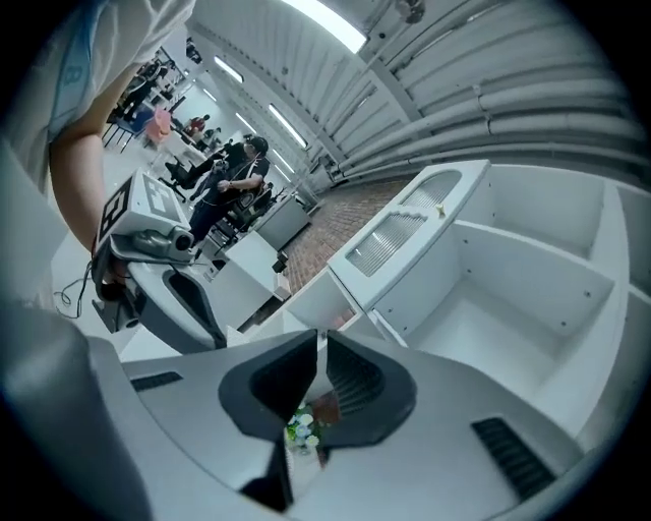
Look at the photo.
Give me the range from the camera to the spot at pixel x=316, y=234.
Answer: ~2.02 m
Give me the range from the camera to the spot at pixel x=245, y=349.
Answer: ~0.07 m
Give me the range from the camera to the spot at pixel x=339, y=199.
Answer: ~2.53 m
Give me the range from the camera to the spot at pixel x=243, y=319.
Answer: ~1.25 m
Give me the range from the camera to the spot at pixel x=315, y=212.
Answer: ~3.05 m
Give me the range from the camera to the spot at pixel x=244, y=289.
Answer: ~1.16 m
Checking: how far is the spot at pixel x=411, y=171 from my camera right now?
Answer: ~1.38 m
